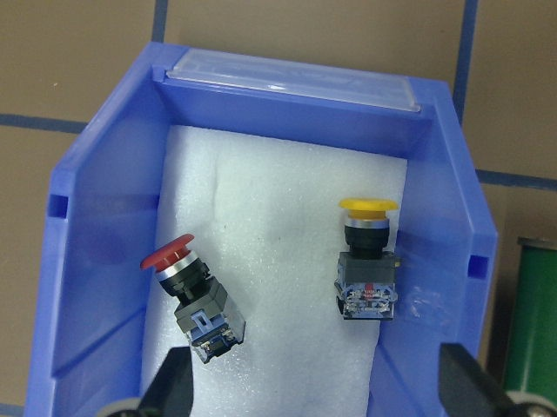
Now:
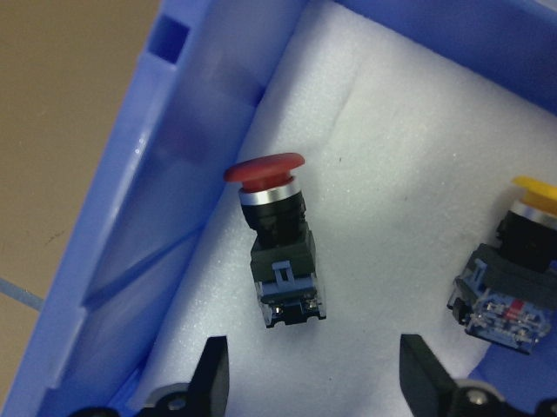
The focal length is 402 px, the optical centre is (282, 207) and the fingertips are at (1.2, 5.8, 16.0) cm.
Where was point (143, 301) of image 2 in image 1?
[107, 369]
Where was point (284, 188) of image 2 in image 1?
[184, 259]
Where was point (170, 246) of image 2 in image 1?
[116, 326]
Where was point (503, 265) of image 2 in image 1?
[349, 263]
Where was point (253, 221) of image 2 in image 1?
[170, 290]
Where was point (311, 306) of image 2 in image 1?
[230, 337]
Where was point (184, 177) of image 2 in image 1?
[111, 275]
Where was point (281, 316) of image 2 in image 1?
[212, 352]
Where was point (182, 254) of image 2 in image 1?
[134, 331]
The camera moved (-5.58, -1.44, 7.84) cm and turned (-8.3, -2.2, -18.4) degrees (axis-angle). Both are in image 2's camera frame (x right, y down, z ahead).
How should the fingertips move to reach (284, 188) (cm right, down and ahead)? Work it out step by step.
Same point in image 1: (184, 259)
Lens distortion: small
Corrected for the turn = (184, 259) rotated by (8.3, 2.2, 18.4) degrees = (198, 171)
Shift in x = 198 - 284 = -86 px
Pixels from centre = 198 - 282 = -84 px
Depth = (focal length × move right - pixels from centre × move ahead) / shift = (402 × (-5.58) - (-84) × 7.84) / (-86) = (-2243.16 - (-658.56)) / (-86) = -1584.6 / (-86) = 18.4 cm
Right of the camera = (x - centre x) × depth / focal length = (284 - 282) × 18.4 / 402 = 0.1 cm
Down from the camera = (y - centre y) × depth / focal length = (188 - 207) × 18.4 / 402 = -0.9 cm
From the fingertips = (right, down, depth) - fingertips = (0.1, -0.9, 18.4) - (1.2, 5.8, 16.0) = (-1.1, -6.7, 2.4) cm
Between the fingers? no
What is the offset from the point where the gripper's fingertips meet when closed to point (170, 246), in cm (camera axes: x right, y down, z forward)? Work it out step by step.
Same point in image 1: (116, 326)
Lens distortion: small
Corrected for the turn = (116, 326) rotated by (8.3, 2.2, 18.4) degrees = (118, 211)
Shift in x = 118 - 170 = -52 px
Pixels from centre = 118 - 282 = -164 px
Depth = (focal length × move right - pixels from centre × move ahead) / shift = (402 × (-5.58) - (-164) × 7.84) / (-52) = (-2243.16 - (-1285.76)) / (-52) = -957.4 / (-52) = 18.4 cm
Right of the camera = (x - centre x) × depth / focal length = (170 - 282) × 18.4 / 402 = -5.1 cm
Down from the camera = (y - centre y) × depth / focal length = (246 - 207) × 18.4 / 402 = 1.8 cm
From the fingertips = (right, down, depth) - fingertips = (-5.1, 1.8, 18.4) - (1.2, 5.8, 16.0) = (-6.3, -4.0, 2.4) cm
Between the fingers? no
